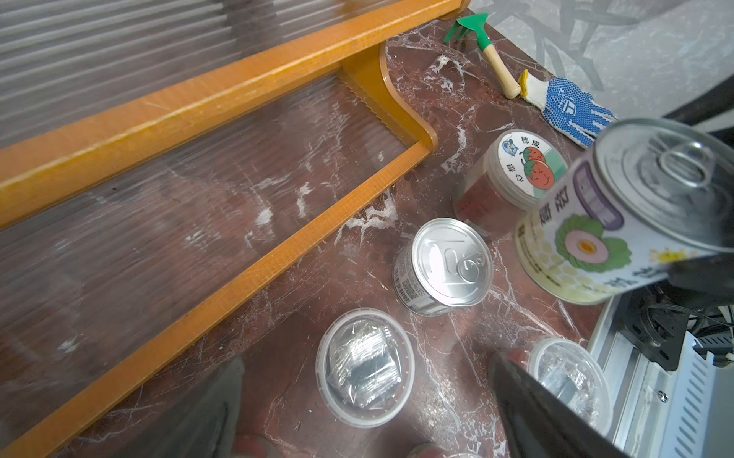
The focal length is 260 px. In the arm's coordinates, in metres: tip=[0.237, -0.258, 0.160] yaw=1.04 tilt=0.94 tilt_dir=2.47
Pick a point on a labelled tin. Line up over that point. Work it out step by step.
Labelled tin: at (638, 210)
Spot straight below the gripper: (340, 368)
Error right in the image ≈ 0.114 m
Error up in the image ≈ 0.058 m
Image right, in the arm's axes = (cos(yaw), sin(yaw)) = (cos(1.04), sin(1.04)) = (0.506, 0.862)
Image up, in the arm's axes = (-sin(yaw), cos(yaw)) = (-0.862, 0.506)
Move = error right × image right + error up × image up = 0.114 × (0.506, 0.862) + 0.058 × (-0.862, 0.506) = (0.008, 0.128) m
New position = tip + move = (0.237, -0.258) + (0.008, 0.128) = (0.245, -0.130) m
Length of the move = √(0.008² + 0.128²) = 0.128 m
Lined up before the move (within 0.02 m)? 0.128 ≥ 0.02, so no
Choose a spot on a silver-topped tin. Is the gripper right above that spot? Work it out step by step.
Silver-topped tin: at (442, 269)
Spot straight below the gripper: (340, 368)
Error right in the image ≈ 0.084 m
Error up in the image ≈ 0.070 m
Image right, in the arm's axes = (cos(yaw), sin(yaw)) = (cos(1.04), sin(1.04)) = (0.506, 0.862)
Image up, in the arm's axes = (-sin(yaw), cos(yaw)) = (-0.862, 0.506)
Move = error right × image right + error up × image up = 0.084 × (0.506, 0.862) + 0.070 × (-0.862, 0.506) = (-0.018, 0.108) m
New position = tip + move = (0.237, -0.258) + (-0.018, 0.108) = (0.219, -0.150) m
Length of the move = √((-0.018)² + 0.108²) = 0.109 m
Lined up (within 0.02 m)? 0.109 ≥ 0.02, so no
